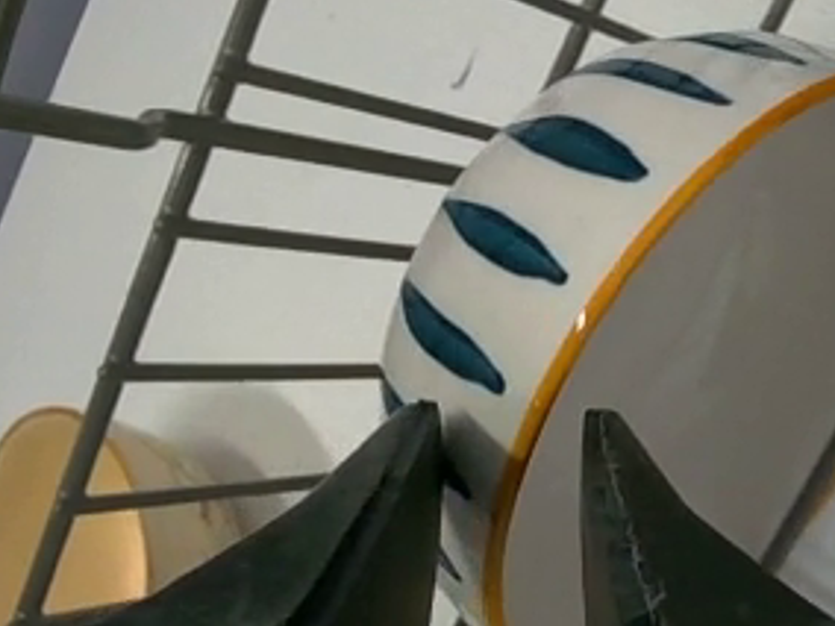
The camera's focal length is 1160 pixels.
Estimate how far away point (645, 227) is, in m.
0.140
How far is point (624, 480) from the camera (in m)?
0.113
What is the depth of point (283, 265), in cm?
41.9
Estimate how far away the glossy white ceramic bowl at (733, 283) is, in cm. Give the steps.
Actual size ≈ 9.1 cm
Edge pixels: (468, 617), (793, 42)
Size in pixels = sqrt((793 - 468)^2 + (617 - 42)^2) = 660 px
Depth = focal length * actual size / size in pixels = 1160 * 9.1 / 660 = 16.0 cm
